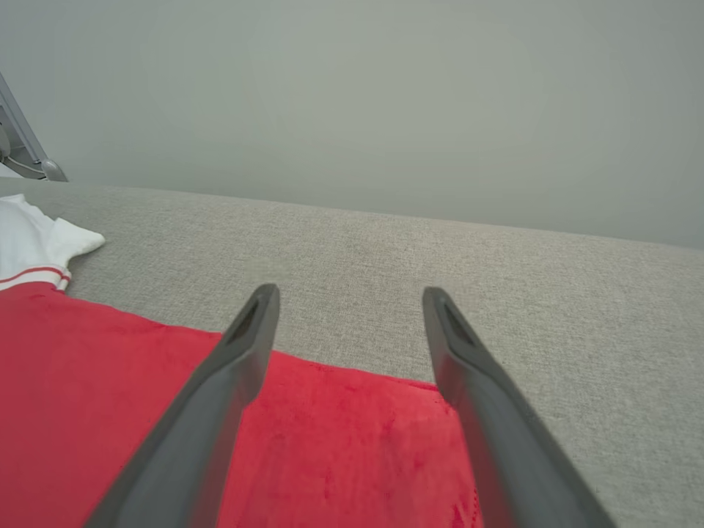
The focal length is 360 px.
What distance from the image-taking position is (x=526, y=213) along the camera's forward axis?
46.5 cm

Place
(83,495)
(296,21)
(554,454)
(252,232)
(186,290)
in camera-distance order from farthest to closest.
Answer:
(296,21), (252,232), (186,290), (83,495), (554,454)

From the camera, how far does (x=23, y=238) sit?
0.767ft

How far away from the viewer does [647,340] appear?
20.6 centimetres

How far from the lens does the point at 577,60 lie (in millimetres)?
348

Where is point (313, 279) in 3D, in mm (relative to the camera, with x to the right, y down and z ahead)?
(-25, 10, 231)

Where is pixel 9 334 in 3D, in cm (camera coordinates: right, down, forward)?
(-19.2, 3.9, 18.8)

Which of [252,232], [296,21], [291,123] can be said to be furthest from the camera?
[291,123]

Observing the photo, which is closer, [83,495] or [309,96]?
[83,495]

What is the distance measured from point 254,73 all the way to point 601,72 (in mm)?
367

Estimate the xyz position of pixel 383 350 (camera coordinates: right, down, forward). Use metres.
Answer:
(0.016, 0.045, 0.192)

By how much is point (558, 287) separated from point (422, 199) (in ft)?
0.88

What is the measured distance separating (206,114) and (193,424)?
493 mm

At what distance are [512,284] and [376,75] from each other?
28.0 centimetres

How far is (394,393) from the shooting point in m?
0.17

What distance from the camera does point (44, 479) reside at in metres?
0.14

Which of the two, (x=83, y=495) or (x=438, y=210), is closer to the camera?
(x=83, y=495)

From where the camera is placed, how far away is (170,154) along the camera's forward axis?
1.716 feet

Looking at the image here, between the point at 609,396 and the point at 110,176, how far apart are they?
0.70 m

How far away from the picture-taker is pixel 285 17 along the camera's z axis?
14.80 inches

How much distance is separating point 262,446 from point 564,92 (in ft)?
1.37

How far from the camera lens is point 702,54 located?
12.79 inches

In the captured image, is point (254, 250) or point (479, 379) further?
point (254, 250)
